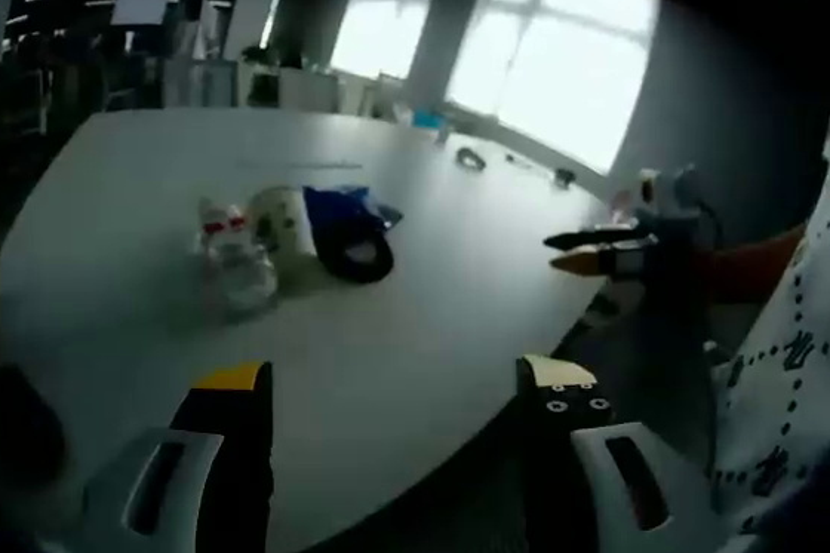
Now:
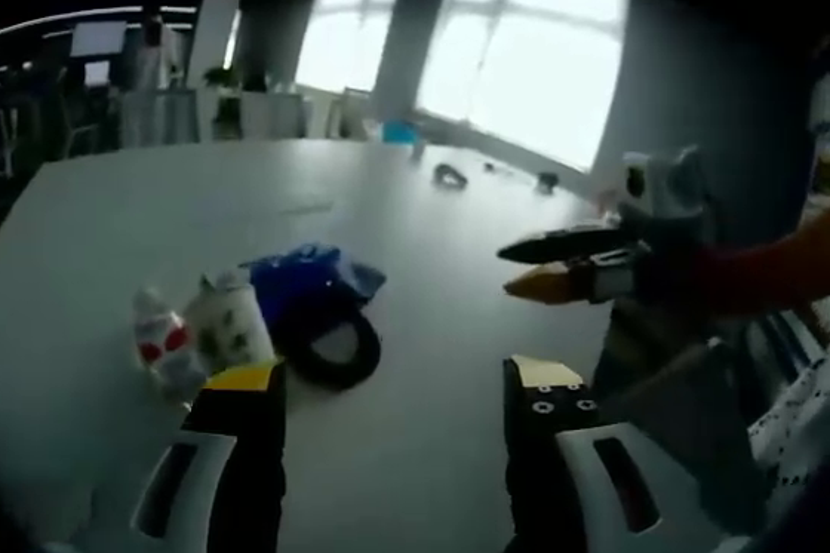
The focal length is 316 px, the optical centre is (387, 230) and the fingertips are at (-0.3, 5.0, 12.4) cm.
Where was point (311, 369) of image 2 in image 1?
[338, 266]
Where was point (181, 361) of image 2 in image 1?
[234, 245]
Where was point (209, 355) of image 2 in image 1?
[263, 235]
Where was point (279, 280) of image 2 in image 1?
[319, 201]
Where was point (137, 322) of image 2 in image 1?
[202, 211]
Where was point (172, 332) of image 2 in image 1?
[233, 218]
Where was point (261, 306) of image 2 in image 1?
[307, 209]
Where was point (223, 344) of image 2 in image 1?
[276, 225]
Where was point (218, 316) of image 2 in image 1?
[274, 205]
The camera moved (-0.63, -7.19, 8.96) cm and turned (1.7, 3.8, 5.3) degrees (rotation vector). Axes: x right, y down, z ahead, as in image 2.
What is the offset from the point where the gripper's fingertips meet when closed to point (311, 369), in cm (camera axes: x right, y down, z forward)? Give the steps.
Match in image 1: (338, 266)
Lens distortion: too large to triangulate
Depth ≈ 27.4 cm
Right of the camera ≈ -7.3 cm
Down from the camera ≈ 13.2 cm
From the fingertips = (right, down, depth) − fingertips = (-7.3, 13.2, 27.4) − (-0.3, 5.0, 12.4) = (-7.0, 8.2, 15.0) cm
Between the fingers? no
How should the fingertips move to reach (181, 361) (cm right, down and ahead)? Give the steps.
Match in image 1: (234, 245)
Lens distortion: too large to triangulate
Depth ≈ 18.9 cm
Right of the camera ≈ -15.9 cm
Down from the camera ≈ 10.0 cm
From the fingertips = (right, down, depth) − fingertips = (-15.9, 10.0, 18.9) − (-0.3, 5.0, 12.4) = (-15.6, 5.0, 6.5) cm
Between the fingers? no
